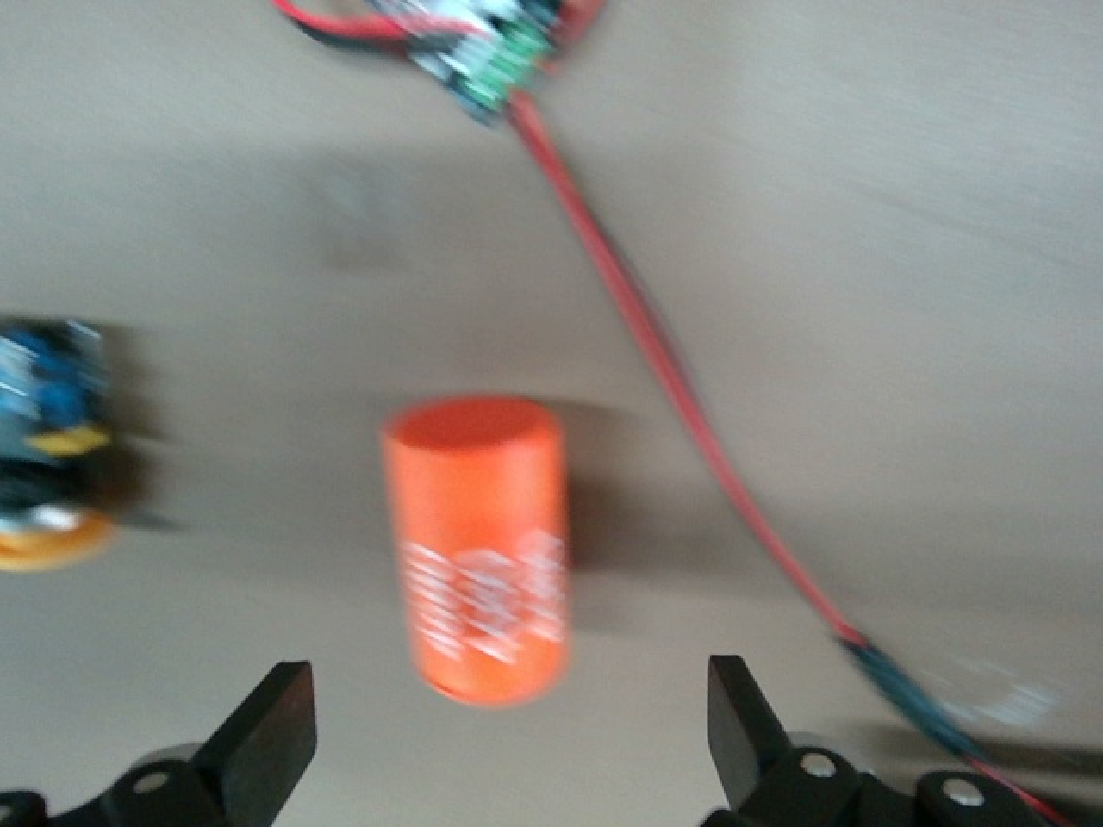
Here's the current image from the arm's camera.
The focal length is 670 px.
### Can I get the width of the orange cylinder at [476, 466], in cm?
approximately 4.9 cm

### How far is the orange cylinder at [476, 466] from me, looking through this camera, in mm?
approximately 171 mm

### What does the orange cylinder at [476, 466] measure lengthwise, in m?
approximately 0.092 m

